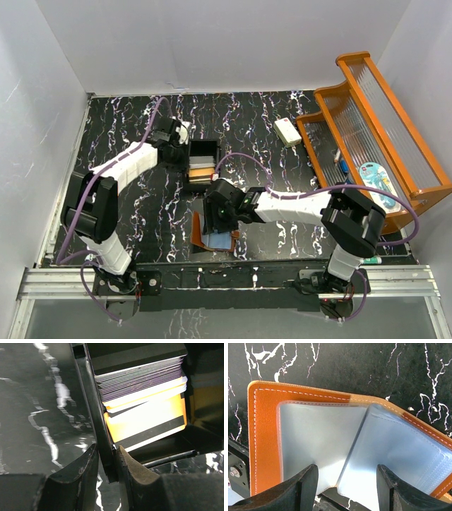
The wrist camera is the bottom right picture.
To bring the tool in line with the open holder seen at <264, 439>, nudge it left.
The range from the camera to the open holder seen at <264, 439> is 12 centimeters.
